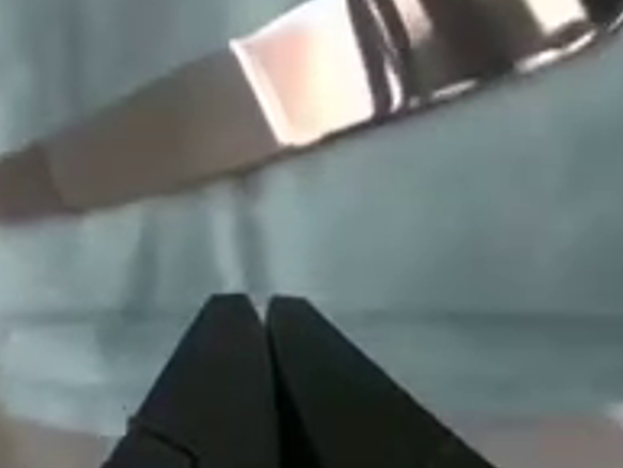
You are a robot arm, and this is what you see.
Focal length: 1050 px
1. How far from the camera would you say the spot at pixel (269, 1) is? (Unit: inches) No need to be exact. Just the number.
5
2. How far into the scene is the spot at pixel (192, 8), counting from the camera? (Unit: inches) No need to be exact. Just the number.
5
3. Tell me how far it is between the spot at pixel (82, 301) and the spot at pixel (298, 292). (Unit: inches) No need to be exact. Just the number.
1
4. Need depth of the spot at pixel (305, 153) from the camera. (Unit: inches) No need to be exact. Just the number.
5
